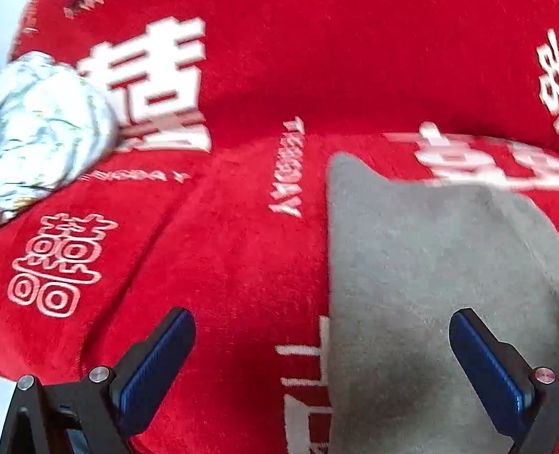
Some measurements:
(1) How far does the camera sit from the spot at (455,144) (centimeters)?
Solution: 45.1 centimeters
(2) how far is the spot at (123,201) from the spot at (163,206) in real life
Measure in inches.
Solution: 2.9 inches
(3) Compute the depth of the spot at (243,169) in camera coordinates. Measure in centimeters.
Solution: 45.1 centimeters
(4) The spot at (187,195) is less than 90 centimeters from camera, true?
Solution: Yes
